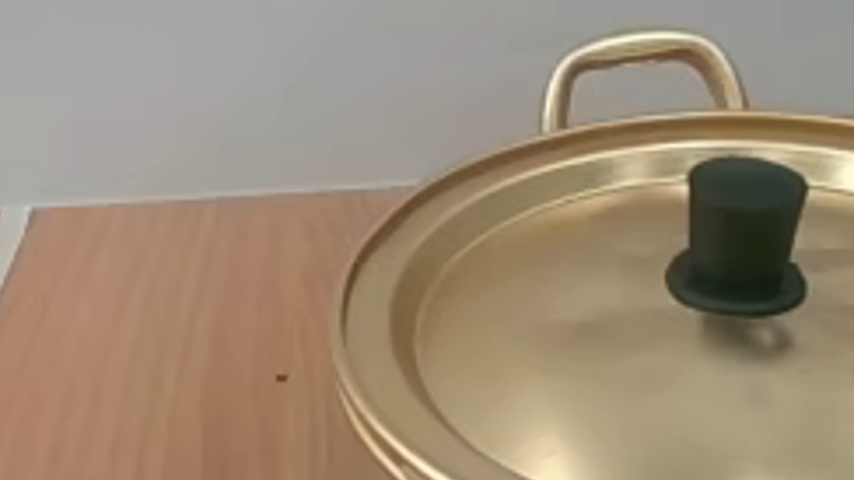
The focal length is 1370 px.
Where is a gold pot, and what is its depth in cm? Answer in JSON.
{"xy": [771, 418], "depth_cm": 24.5}
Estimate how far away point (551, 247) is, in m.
0.309
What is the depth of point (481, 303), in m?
0.292
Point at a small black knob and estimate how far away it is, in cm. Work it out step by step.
Position in the image: (747, 201)
Opposite edges: (734, 313), (739, 159)
Size in the image = sqrt((739 - 734)^2 + (313 - 159)^2) = 154 px
Actual size ≈ 3.1 cm
Distance = focal length * actual size / size in the image = 1370 * 3.1 / 154 = 27.6 cm
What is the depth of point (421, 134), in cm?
49.0
